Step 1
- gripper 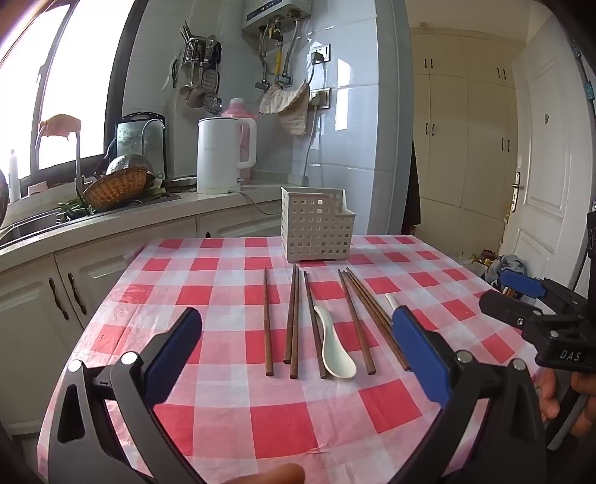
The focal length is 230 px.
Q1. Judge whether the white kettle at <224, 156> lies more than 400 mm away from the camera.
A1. yes

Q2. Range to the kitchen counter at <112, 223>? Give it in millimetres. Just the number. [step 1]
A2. 433

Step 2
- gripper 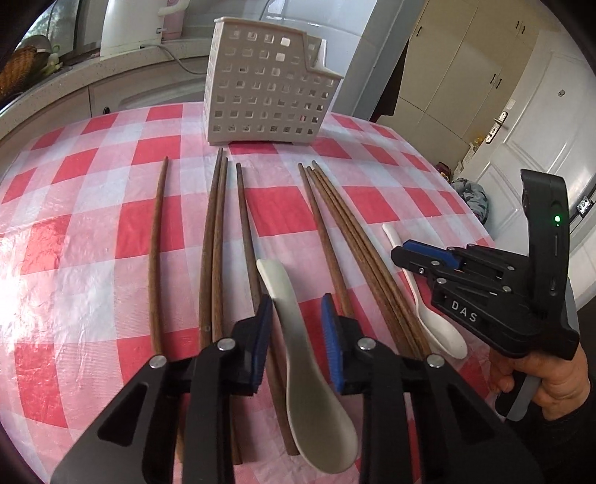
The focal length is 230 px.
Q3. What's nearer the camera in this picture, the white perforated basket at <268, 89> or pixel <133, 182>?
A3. pixel <133, 182>

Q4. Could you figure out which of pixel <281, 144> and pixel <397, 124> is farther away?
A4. pixel <397, 124>

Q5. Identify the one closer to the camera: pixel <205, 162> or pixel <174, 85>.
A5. pixel <205, 162>

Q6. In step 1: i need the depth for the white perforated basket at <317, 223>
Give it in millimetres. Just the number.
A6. 465

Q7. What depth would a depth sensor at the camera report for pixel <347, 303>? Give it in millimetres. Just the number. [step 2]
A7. 157

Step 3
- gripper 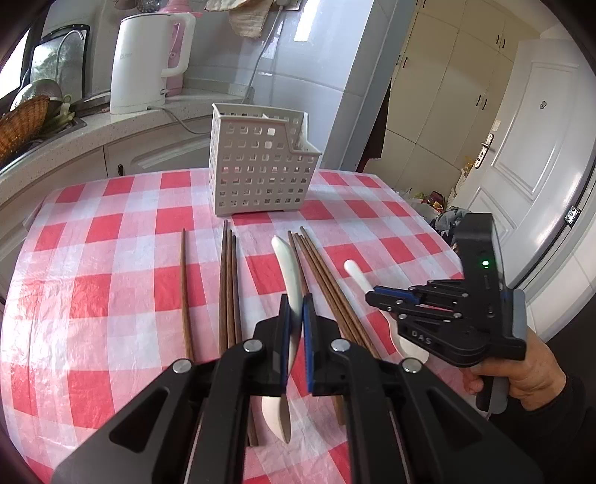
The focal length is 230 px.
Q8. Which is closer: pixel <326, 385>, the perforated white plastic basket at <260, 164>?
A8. pixel <326, 385>

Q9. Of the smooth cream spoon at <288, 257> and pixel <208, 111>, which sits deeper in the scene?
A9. pixel <208, 111>

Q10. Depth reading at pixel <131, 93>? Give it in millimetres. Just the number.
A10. 326

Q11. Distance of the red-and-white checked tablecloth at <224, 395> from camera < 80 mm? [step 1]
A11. no

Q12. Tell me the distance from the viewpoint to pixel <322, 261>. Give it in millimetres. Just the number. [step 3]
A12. 300

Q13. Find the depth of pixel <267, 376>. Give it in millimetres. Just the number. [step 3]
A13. 66

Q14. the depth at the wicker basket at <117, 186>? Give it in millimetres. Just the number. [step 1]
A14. 460

